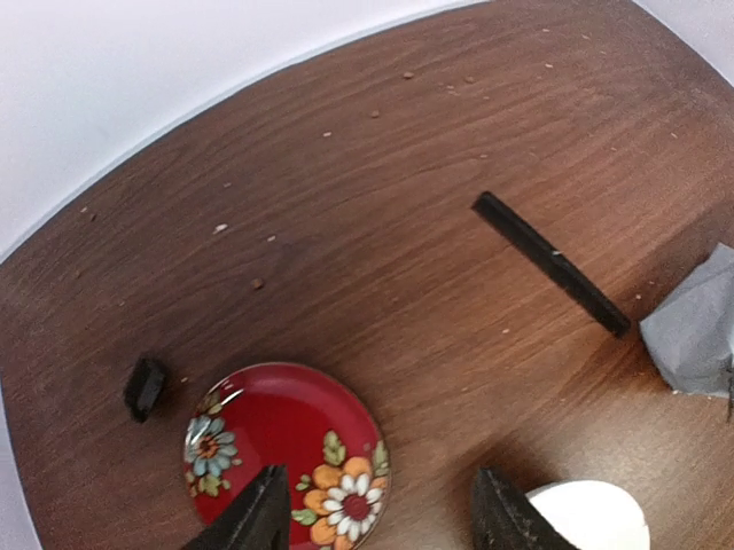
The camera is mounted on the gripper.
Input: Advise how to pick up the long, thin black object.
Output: Grip it across its narrow width near the middle, then lift it straight up.
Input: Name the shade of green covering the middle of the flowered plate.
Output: The middle of the flowered plate is red, not green.
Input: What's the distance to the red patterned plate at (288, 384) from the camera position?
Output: The depth is 0.273 m.
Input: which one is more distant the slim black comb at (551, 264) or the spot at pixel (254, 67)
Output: The spot at pixel (254, 67) is deeper.
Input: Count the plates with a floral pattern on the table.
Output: One plate
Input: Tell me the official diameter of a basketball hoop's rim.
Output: A standard basketball rim is 18 inches, or about 46 centimetres, in diameter.
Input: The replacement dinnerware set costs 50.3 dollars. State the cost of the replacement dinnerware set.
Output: 50.3 dollars
